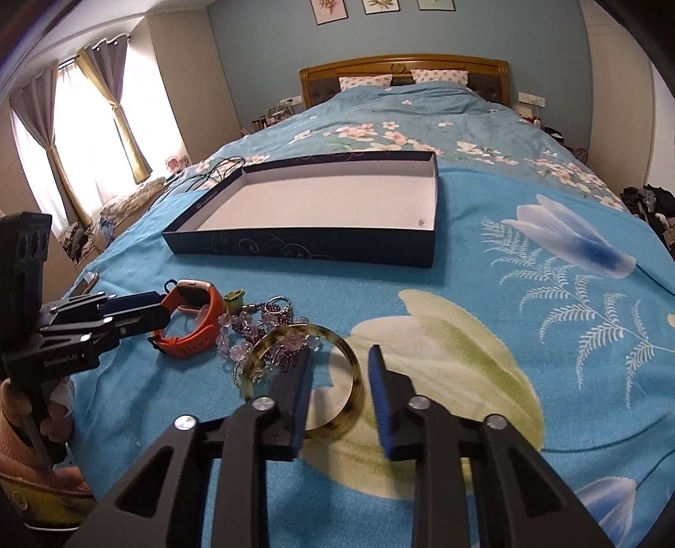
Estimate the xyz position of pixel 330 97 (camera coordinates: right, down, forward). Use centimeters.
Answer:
(-7.3, -170.4, 180.3)

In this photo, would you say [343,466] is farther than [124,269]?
No

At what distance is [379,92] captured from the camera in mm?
1447

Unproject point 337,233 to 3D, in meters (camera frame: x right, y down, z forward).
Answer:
(-0.001, -0.042, 0.182)

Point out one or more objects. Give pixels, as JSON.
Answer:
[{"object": "phone", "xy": [87, 283]}]

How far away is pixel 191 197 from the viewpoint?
0.422m

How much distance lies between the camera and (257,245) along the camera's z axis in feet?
0.709

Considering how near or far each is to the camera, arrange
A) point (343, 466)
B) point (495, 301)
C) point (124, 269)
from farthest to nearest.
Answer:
point (124, 269), point (495, 301), point (343, 466)

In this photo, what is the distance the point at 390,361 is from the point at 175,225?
0.296 m

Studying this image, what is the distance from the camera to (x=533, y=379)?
0.105 meters

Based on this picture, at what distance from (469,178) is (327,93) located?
223.7 centimetres

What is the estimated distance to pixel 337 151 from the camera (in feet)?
1.784

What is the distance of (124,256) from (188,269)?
0.694ft

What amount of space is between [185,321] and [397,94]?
1926 millimetres

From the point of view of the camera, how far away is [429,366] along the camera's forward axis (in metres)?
0.128

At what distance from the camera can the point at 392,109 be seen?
3.454 feet

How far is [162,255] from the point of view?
279 mm

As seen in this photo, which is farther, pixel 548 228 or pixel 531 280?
pixel 548 228
